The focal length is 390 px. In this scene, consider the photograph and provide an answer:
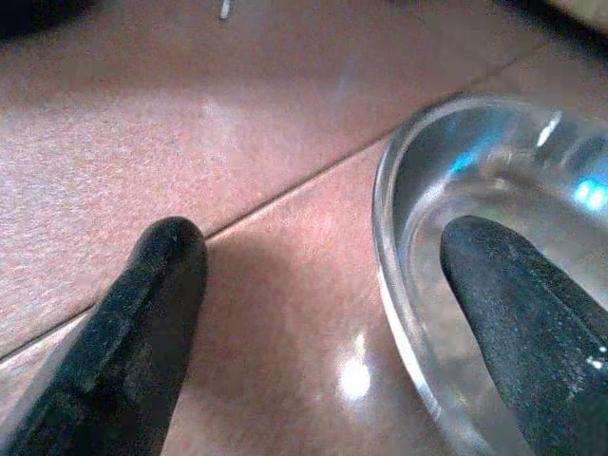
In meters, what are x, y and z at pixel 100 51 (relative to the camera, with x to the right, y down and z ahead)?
(-0.081, -0.070, 0.150)

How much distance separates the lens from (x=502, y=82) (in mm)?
221

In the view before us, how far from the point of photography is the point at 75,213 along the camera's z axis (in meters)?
0.11

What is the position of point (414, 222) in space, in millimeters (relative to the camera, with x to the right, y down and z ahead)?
(40, -2, 146)

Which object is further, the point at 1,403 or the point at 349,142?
the point at 349,142

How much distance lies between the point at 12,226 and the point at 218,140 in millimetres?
68

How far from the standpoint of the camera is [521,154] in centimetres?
15.8

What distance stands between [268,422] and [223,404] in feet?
0.04

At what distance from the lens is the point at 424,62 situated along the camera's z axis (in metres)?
0.21

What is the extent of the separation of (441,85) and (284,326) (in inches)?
6.24

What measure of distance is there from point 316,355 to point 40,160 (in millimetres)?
103

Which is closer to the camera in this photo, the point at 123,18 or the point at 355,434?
the point at 355,434

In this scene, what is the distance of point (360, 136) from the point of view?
6.40 inches

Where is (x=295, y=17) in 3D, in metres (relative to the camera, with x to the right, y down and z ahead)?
(-0.006, -0.110, 0.200)

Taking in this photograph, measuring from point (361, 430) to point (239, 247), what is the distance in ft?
0.20

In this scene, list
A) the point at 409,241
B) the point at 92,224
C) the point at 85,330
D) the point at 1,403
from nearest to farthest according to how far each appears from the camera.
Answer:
the point at 85,330 → the point at 1,403 → the point at 92,224 → the point at 409,241

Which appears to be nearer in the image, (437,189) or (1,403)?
(1,403)

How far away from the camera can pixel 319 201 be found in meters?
0.14

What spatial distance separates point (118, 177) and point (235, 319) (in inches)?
2.36

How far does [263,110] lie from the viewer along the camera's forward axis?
15.6 cm

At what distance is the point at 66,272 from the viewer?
0.335 feet

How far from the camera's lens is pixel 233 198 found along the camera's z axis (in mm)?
129

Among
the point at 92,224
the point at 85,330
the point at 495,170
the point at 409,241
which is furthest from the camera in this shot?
the point at 495,170
